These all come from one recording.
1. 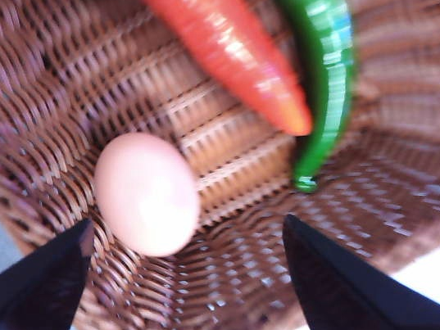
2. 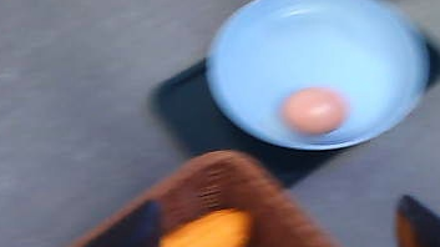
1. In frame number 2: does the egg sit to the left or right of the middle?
right
